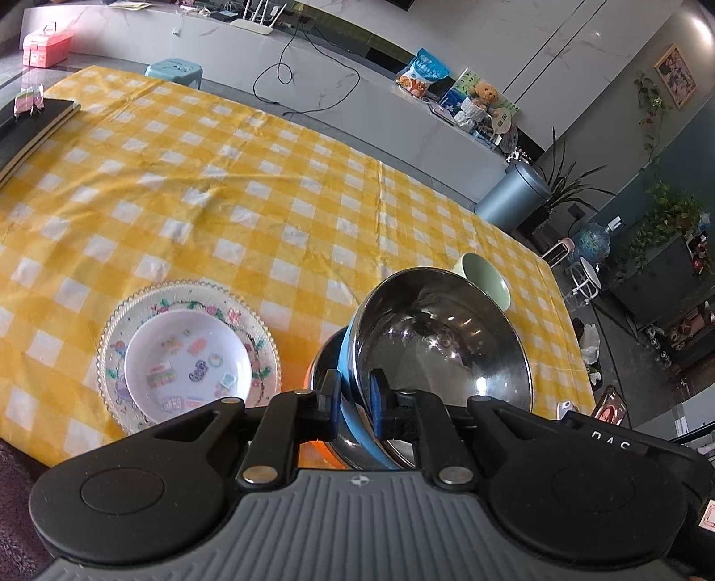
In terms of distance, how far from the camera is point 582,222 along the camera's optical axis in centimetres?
203.5

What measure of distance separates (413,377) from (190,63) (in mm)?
1407

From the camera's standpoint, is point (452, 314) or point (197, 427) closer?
point (197, 427)

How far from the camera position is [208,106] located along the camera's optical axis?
0.425 meters

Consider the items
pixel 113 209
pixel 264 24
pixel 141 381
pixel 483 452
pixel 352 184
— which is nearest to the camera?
pixel 483 452

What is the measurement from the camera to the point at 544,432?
0.076m

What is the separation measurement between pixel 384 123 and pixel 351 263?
1265mm

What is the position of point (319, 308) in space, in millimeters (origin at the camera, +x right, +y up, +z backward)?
(-38, -9, -326)

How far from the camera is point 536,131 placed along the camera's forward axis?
61.13 inches

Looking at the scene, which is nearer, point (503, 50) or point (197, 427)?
point (197, 427)

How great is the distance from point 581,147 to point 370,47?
1.380 metres

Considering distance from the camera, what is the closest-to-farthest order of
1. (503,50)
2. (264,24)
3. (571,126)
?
(264,24)
(503,50)
(571,126)

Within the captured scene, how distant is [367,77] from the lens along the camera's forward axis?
4.040ft

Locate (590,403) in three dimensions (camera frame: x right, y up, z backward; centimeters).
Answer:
(44.8, -20.2, -50.6)

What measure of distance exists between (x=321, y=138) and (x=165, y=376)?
0.457 metres

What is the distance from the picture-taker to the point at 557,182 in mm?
1533

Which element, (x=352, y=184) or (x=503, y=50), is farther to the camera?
(x=503, y=50)

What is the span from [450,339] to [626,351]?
9.343 feet

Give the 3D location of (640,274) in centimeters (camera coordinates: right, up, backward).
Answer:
(226.9, 19.4, -197.3)

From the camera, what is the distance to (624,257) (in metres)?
2.029

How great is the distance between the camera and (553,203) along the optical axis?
1.712 metres

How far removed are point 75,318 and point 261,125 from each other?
39.5 centimetres

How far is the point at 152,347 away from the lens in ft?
0.671
